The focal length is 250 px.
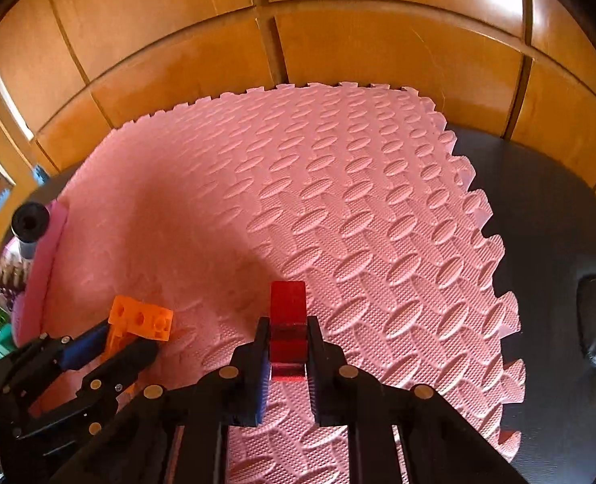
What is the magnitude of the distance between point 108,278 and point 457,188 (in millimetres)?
299

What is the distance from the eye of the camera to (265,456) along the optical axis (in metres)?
0.09

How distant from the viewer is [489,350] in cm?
10.1

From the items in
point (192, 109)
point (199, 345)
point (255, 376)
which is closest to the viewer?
point (255, 376)

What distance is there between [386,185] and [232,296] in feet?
0.45

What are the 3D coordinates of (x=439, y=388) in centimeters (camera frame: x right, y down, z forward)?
(7.5, 7.4, 9.6)

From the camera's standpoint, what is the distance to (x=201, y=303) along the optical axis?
0.464 ft

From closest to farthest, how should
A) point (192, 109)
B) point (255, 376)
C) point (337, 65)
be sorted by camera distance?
point (255, 376) → point (337, 65) → point (192, 109)

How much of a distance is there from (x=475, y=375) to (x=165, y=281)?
20.5 centimetres

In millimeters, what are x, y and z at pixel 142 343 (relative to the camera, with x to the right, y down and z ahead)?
(-87, 56, 111)

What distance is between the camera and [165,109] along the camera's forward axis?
360mm

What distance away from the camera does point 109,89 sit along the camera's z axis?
30.4 cm

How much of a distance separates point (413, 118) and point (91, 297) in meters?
0.37

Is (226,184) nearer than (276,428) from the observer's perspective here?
No

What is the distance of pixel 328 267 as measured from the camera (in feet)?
0.48

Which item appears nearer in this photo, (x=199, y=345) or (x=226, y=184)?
(x=199, y=345)

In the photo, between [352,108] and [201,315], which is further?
[352,108]

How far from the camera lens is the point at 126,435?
1.59 inches

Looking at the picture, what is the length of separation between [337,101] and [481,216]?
0.686ft

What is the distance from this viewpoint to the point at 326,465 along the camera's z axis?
0.08 metres

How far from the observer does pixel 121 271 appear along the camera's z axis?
0.16 m

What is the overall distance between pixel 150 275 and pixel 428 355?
189mm

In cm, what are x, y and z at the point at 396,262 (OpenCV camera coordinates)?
(6.0, 1.2, 14.2)
